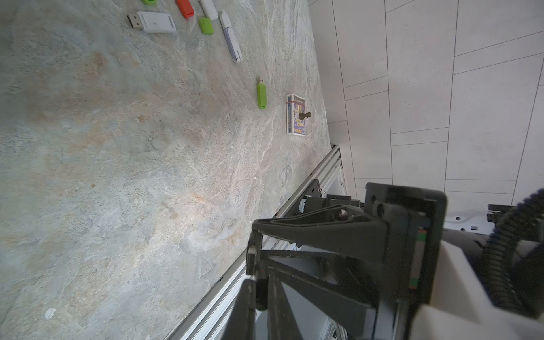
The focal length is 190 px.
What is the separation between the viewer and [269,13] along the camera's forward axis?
1.300 ft

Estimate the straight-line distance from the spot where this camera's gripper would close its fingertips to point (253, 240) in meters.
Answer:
0.04

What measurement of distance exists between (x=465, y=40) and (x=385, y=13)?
0.617 ft

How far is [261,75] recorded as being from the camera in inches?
15.18

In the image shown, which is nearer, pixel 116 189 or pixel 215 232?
pixel 116 189

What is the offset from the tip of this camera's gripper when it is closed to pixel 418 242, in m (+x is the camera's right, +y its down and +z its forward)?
(0.081, -0.019, 0.005)

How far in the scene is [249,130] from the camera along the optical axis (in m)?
0.36

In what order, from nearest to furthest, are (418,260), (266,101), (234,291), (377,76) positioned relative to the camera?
(418,260)
(234,291)
(266,101)
(377,76)

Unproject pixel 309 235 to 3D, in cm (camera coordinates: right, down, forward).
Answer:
(2.8, 3.4, 12.0)

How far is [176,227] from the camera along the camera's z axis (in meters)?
0.26

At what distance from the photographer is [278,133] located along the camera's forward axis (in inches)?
17.12

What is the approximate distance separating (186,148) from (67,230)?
0.14 meters

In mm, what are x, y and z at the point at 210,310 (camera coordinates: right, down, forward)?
(-86, 199, 305)

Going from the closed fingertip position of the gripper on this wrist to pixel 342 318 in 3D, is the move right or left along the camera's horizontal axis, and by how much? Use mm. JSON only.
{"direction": "right", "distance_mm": 45}

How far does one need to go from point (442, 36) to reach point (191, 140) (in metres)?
0.62

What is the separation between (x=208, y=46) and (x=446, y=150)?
26.46 inches

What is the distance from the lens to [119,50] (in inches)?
8.15

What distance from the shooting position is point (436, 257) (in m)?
0.10

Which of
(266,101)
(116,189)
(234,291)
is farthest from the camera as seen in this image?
(266,101)

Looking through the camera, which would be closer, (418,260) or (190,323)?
(418,260)

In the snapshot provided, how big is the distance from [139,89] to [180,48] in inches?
3.25

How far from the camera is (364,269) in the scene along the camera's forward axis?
114mm

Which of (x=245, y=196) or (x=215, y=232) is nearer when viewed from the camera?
(x=215, y=232)

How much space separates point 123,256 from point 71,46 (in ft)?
0.67

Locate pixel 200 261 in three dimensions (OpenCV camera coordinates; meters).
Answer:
(-0.098, 0.119, 0.293)

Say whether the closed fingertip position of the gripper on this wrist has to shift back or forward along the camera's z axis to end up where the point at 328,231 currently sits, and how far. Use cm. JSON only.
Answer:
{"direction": "forward", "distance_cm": 1.9}

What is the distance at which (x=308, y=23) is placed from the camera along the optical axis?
53.1 centimetres
